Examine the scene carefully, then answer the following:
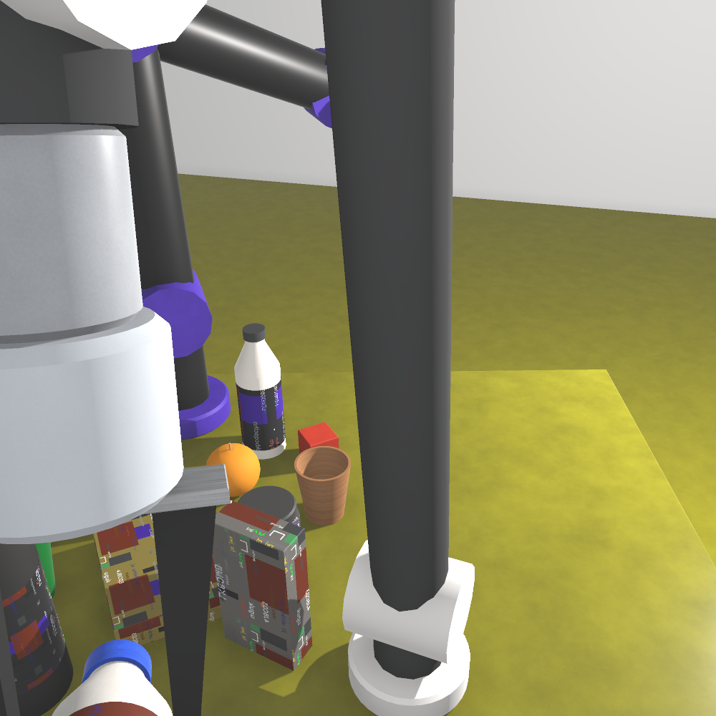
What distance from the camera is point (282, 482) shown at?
40.34 inches

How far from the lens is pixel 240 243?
351.1cm

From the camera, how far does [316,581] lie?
87.1cm

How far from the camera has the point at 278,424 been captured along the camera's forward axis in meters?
1.06

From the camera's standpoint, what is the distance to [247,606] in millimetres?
753

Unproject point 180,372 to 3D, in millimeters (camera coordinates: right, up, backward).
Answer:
(-256, -21, -1089)

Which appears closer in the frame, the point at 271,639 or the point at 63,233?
the point at 63,233

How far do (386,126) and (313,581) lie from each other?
0.60m

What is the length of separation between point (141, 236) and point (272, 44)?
0.32 meters

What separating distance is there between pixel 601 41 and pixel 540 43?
10.86 inches

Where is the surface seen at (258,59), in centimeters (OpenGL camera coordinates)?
(-13.2, 39.9, -100.8)

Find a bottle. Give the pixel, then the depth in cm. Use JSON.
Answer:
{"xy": [260, 395], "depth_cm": 101.8}

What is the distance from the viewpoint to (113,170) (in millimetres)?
221

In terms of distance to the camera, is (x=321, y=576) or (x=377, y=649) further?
(x=321, y=576)

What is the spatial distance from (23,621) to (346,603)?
289 mm

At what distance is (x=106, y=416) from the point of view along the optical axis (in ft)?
0.72

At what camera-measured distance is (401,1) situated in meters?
0.37

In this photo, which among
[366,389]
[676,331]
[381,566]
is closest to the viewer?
[366,389]
